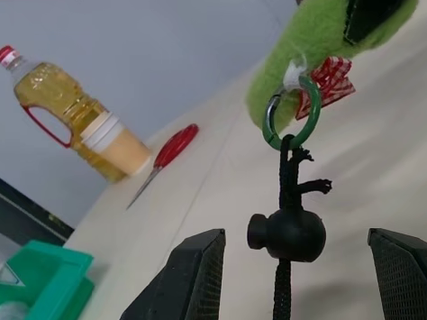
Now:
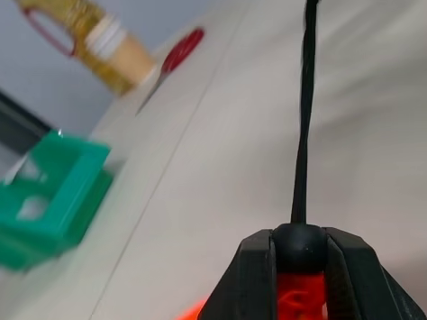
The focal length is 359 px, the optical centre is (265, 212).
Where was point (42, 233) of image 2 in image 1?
out of view
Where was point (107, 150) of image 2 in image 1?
[89, 258]
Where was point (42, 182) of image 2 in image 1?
[22, 287]
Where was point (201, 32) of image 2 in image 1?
[195, 128]
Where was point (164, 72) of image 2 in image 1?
[156, 168]
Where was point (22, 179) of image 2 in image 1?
[0, 284]
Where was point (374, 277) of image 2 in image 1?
on the gripper
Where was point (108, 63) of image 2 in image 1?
[103, 154]
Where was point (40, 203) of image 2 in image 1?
[16, 312]
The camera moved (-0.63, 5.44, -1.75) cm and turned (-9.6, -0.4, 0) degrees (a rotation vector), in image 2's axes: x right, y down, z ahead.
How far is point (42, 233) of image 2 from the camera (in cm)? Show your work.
Same point in image 1: out of view, so can't triangulate
Depth by eye ≈ 32.0 cm
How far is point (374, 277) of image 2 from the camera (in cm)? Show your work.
Same point in image 1: it moves with the camera, so can't triangulate
Depth by eye ≈ 7.2 cm
